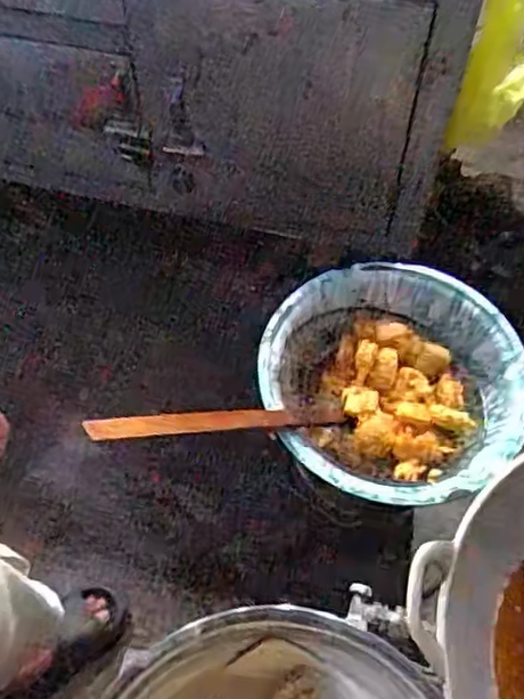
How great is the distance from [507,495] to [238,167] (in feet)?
2.65

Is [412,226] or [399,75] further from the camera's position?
[412,226]

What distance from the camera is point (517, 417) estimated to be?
41.20 inches

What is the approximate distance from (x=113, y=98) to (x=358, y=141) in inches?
17.91

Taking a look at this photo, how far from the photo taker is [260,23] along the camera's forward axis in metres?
1.06

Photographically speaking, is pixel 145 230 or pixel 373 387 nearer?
pixel 373 387

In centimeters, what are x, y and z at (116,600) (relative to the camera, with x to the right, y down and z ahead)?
(-27.5, 47.4, 133.6)

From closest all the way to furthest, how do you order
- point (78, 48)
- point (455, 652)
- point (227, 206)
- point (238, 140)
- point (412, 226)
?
1. point (455, 652)
2. point (78, 48)
3. point (238, 140)
4. point (227, 206)
5. point (412, 226)

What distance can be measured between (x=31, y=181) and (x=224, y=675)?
1147 mm

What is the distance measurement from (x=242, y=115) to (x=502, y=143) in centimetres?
105.3

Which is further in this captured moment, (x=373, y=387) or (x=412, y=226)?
(x=412, y=226)

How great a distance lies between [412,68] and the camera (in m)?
1.08

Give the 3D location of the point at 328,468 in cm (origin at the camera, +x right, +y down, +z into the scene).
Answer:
(9.5, 16.8, 99.7)

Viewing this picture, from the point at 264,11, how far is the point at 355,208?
1.599ft

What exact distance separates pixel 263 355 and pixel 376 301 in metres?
0.23

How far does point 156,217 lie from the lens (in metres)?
1.46

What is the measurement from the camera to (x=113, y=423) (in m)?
0.81

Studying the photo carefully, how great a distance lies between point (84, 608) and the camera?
130.5 cm

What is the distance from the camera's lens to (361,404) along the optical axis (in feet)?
3.58

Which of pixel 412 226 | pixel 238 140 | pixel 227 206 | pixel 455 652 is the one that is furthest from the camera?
pixel 412 226

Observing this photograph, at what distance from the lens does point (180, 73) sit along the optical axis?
1.17 meters

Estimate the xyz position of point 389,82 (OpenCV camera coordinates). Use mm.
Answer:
(208, -437, 1124)

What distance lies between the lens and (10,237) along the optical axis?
1.55m
